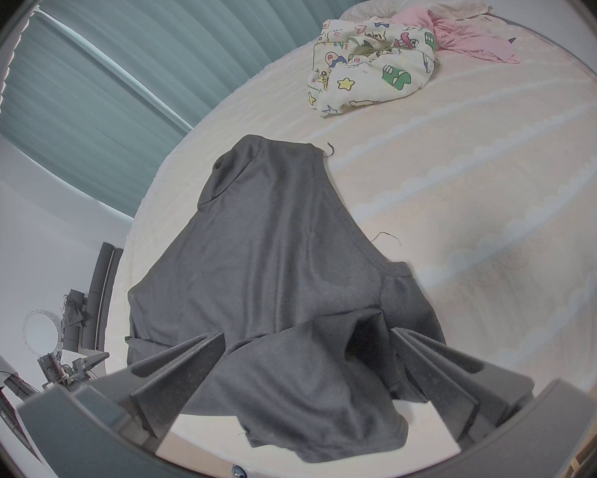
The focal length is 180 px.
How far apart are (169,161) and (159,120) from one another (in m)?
0.644

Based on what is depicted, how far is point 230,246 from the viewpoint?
0.767ft

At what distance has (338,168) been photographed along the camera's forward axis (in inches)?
7.74

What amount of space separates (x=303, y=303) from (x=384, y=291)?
0.216 ft

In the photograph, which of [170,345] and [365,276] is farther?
[170,345]

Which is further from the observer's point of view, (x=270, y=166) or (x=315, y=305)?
(x=270, y=166)

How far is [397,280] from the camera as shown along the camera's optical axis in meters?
0.110

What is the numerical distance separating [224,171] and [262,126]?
0.149 metres

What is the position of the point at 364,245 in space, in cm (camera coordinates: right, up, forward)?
(5.5, -0.5, 14.6)

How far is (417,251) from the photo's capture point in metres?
0.123

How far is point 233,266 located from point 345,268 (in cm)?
13.9

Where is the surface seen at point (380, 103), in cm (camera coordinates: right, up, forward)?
(11.5, 19.1, 20.6)

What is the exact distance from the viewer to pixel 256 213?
0.229 m

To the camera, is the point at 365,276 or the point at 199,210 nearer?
the point at 365,276

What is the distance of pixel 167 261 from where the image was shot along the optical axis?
0.330 meters

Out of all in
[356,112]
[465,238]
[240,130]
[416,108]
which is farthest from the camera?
[240,130]

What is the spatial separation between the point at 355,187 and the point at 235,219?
168mm

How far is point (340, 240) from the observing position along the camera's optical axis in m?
0.157

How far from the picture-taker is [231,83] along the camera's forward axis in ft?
3.504

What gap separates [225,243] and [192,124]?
1.639 meters

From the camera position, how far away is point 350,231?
0.513 ft

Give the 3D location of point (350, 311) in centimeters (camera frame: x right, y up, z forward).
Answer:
(3.8, -5.3, 12.3)

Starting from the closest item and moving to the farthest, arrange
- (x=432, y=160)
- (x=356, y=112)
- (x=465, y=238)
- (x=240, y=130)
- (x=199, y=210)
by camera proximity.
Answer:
(x=465, y=238)
(x=432, y=160)
(x=356, y=112)
(x=199, y=210)
(x=240, y=130)
